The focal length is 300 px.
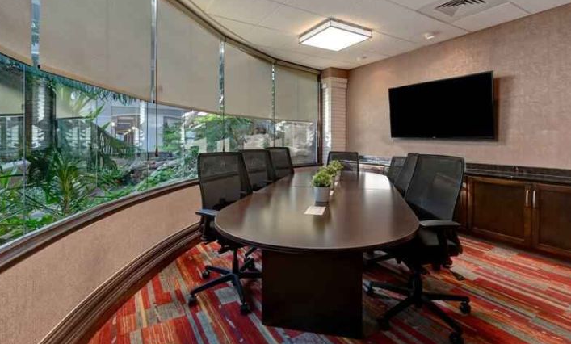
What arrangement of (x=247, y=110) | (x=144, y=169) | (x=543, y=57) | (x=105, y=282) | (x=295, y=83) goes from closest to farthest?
(x=105, y=282) < (x=144, y=169) < (x=543, y=57) < (x=247, y=110) < (x=295, y=83)

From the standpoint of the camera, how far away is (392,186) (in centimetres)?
315

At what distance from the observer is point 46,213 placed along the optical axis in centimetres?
175

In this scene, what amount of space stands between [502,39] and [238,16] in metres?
3.39

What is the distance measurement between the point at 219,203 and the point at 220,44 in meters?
2.65

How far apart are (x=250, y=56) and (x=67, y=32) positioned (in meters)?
3.40

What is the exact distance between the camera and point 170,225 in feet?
10.8

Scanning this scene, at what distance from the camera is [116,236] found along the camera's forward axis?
234 centimetres

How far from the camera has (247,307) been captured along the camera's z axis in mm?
2232

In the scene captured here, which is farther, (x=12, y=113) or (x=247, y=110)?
(x=247, y=110)

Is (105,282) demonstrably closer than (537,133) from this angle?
Yes

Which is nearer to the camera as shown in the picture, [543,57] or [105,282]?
[105,282]

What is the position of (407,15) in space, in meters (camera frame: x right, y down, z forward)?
(1.46, -1.87, 3.64)

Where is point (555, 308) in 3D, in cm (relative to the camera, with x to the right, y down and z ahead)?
(210, 106, 234)

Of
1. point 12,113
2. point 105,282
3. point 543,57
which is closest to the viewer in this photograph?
point 12,113

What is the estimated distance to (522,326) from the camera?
209 centimetres

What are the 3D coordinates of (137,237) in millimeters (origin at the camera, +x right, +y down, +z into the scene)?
(-1318, 581, 2678)

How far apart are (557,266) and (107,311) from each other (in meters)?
4.22

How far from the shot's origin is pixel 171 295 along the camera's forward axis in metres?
2.48

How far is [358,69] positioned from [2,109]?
572cm

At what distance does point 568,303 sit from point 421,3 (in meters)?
3.15

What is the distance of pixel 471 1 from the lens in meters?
3.30

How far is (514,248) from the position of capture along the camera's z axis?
11.9 feet
